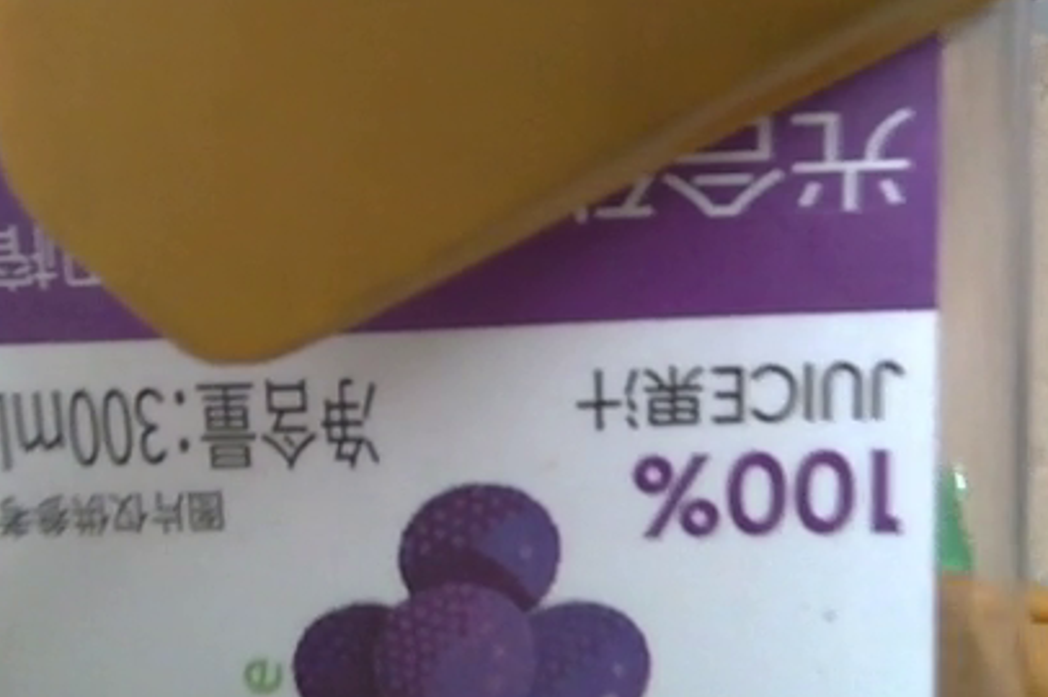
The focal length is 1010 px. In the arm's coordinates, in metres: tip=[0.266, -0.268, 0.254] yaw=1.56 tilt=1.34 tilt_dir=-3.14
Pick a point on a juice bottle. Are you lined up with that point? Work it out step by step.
Juice bottle: at (440, 491)
Where the gripper would land if lowered vertically: below the picture
Gap right in the picture ≈ 0.001 m
Gap up in the picture ≈ -0.013 m, after correcting for the viewing angle (in raw pixels, the point is above the landing spot)
Picture right, in the arm's axes = (cos(yaw), sin(yaw)) = (cos(1.56), sin(1.56)) = (0.011, 1.000)
Picture up, in the arm's axes = (-sin(yaw), cos(yaw)) = (-1.000, 0.011)
Move = gap right * picture right + gap up * picture up = 0.001 * (0.011, 1.000) + (-0.013) * (-1.000, 0.011) = (0.013, 0.001) m
Goal = tip + move = (0.266, -0.268) + (0.013, 0.001) = (0.279, -0.267) m
Distance to move = sqrt(0.013^2 + 0.001^2) = 0.013 m
Lined up (within 0.02 m)? 0.013 < 0.02, so yes
